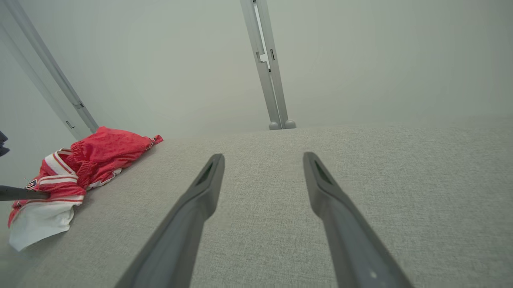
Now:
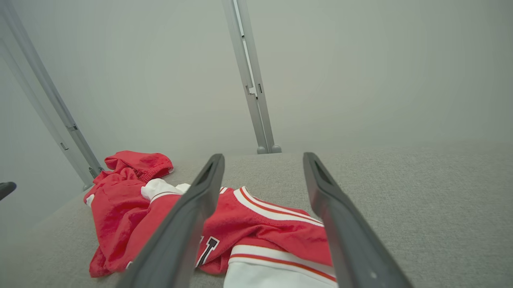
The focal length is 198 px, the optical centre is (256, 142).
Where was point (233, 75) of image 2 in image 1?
[242, 40]
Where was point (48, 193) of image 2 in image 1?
hidden
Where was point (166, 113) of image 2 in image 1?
[171, 86]
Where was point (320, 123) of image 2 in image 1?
[340, 94]
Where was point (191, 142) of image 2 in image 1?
[199, 118]
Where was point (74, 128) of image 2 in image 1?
[81, 105]
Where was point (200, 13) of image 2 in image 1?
out of view
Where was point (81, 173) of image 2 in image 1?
hidden
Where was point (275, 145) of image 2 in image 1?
[288, 120]
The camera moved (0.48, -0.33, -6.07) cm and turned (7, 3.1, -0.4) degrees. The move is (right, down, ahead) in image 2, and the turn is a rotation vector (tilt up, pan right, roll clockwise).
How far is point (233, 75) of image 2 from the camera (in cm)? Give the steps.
Match in image 1: (242, 40)
Lens distortion: small
With the camera's turn undone = (242, 40) rotated by (-7, -3.1, 0.4) degrees = (233, 68)
Parallax in y = 68 - 75 = -7 px, too small to triangulate
Estimated depth ~ 76.7 cm
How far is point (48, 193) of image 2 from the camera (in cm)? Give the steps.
Match in image 1: hidden, so can't triangulate
Estimated depth ~ 77.5 cm
